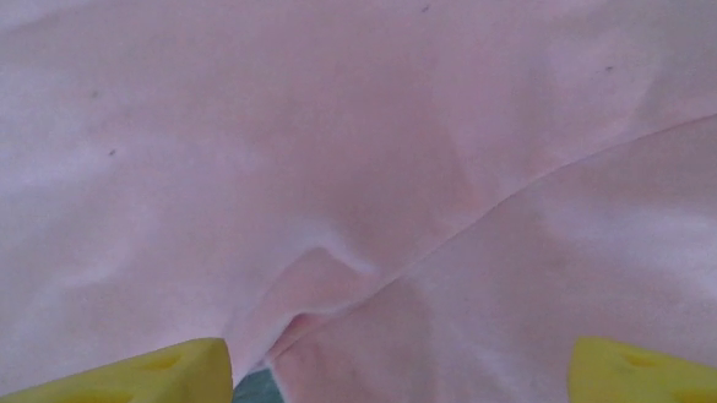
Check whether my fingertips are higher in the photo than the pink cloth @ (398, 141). no
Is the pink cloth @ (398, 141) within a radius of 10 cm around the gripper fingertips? yes
